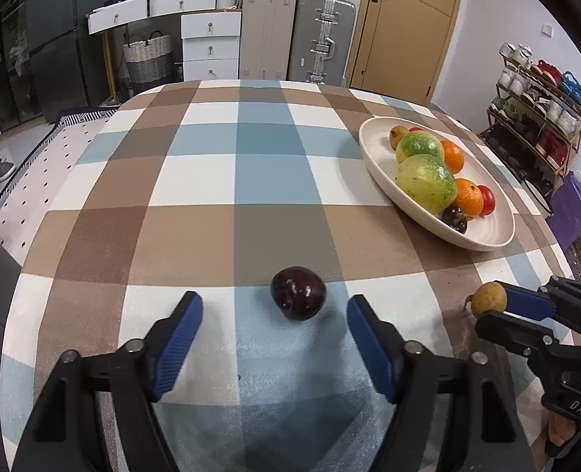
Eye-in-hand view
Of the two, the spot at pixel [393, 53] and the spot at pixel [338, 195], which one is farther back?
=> The spot at pixel [393, 53] is the farther one.
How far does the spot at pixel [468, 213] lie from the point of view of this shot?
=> About 208 millimeters from the camera.
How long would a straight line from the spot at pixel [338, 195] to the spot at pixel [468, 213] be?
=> That's roughly 143 millimeters.
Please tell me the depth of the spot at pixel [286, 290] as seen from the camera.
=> It's 136 millimeters away.
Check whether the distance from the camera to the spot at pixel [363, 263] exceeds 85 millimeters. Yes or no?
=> Yes
